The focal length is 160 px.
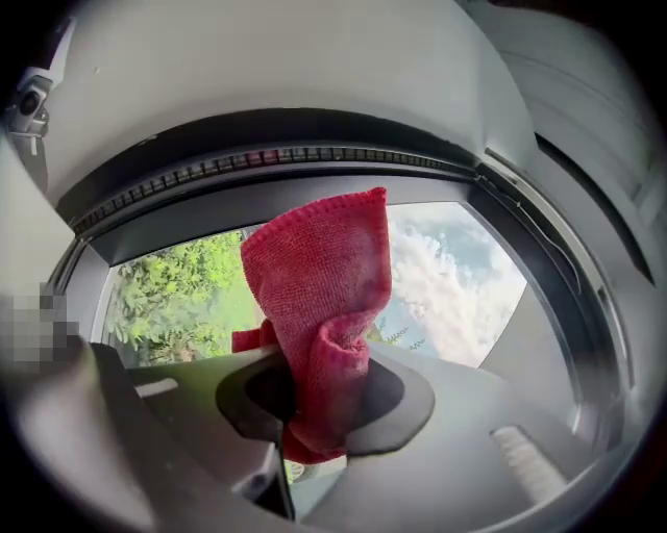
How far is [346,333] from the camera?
6.5 centimetres

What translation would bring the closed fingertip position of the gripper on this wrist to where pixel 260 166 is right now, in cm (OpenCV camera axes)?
(-6.6, -15.1, 2.8)

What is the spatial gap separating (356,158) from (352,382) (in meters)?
0.208

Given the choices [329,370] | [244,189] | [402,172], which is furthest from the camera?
[402,172]

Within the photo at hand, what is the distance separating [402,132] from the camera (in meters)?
0.182

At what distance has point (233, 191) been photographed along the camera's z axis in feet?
0.461

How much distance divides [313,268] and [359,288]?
2.3 centimetres

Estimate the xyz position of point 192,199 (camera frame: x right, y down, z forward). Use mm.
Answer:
(-144, -66, 124)

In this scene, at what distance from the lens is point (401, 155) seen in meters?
0.181

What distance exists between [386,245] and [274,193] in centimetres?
14.4

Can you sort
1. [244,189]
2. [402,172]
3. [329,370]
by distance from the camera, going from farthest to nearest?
[402,172] → [244,189] → [329,370]

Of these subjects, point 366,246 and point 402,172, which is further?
point 402,172

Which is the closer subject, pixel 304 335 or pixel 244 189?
pixel 304 335

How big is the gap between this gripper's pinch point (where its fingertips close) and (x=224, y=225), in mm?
167

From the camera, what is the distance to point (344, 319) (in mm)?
66

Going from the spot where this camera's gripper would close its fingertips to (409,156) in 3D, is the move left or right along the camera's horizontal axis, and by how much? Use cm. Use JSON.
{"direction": "right", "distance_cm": 11.5}

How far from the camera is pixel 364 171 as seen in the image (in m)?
0.183

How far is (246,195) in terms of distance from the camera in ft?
0.492

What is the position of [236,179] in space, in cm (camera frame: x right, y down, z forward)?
(-9.7, -8.5, 13.3)

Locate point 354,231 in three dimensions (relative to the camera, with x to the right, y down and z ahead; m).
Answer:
(0.010, -0.015, 0.071)

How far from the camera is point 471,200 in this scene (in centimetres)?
32.0

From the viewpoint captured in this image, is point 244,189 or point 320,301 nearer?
point 320,301

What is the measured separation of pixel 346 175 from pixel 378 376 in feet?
0.652

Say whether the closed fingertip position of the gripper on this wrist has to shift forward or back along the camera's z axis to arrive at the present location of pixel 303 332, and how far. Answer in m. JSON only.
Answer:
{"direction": "back", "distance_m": 0.039}

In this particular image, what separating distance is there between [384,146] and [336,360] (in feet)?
0.767

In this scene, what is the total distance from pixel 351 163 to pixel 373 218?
0.136 m

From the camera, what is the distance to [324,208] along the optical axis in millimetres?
70
